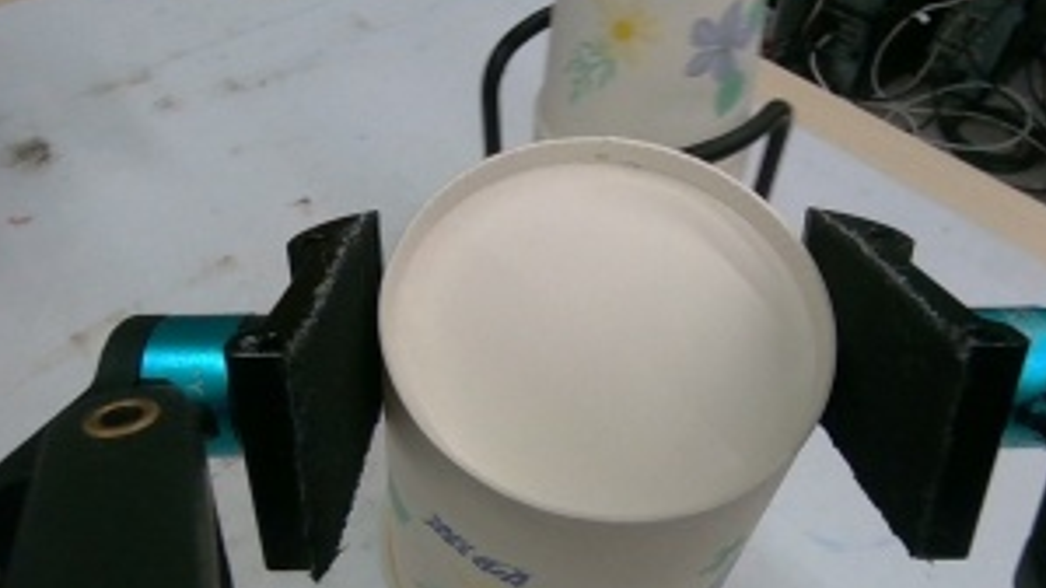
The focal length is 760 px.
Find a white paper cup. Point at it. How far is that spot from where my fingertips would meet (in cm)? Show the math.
Where the fingertips would meet: pixel (590, 354), depth ≈ 11.2 cm
White paper cup: pixel (610, 334), depth ≈ 9.1 cm
Ahead = object depth − fingertip depth = 9.1 − 11.2 = -2.1 cm
Right of the fingertips ≈ 0.1 cm
Down from the fingertips ≈ -0.4 cm
Distance = √(ahead² + right² + down²) = √((-2.1)² + 0.1² + (-0.4)²) = 2.1 cm
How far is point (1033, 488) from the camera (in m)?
0.281
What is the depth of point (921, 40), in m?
1.507
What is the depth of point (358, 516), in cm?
27.0
